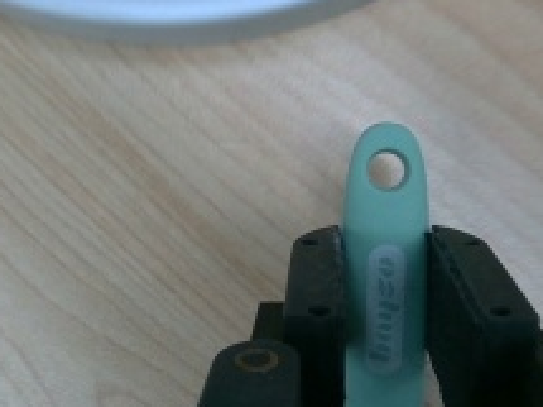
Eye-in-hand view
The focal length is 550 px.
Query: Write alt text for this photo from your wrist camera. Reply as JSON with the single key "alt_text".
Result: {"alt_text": "Black gripper jaws holding a pale green handle above a light wood-grain surface, with a curved pale rim at the top edge"}
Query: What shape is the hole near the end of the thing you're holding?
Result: Round, slightly oval
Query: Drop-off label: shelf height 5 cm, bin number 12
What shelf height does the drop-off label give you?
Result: 5 cm
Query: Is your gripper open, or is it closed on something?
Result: It is closed on a pale green handle.
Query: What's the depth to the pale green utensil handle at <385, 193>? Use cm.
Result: approx. 9.4 cm
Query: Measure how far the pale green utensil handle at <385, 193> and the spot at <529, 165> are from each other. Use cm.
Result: approx. 4.7 cm
